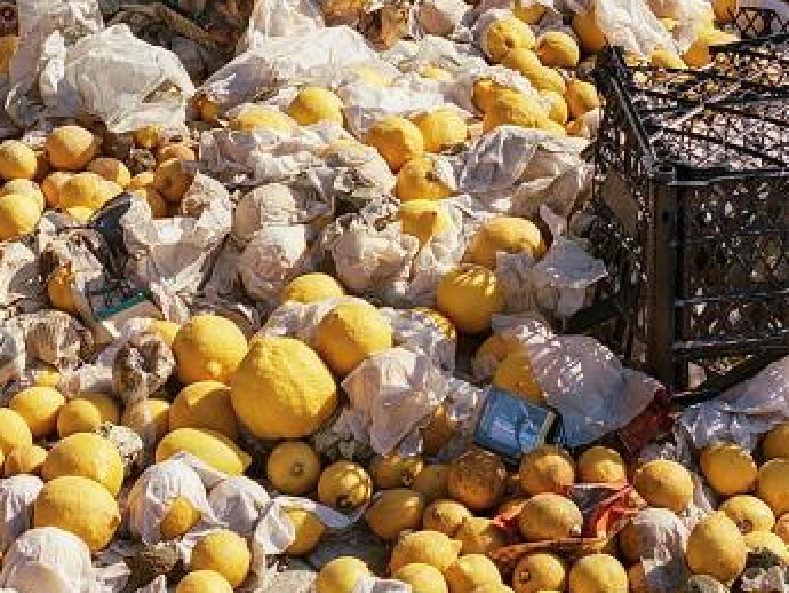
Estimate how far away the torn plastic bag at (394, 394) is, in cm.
375.2
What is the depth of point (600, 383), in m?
3.760
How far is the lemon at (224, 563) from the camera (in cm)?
344.3
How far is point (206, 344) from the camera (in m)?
3.947
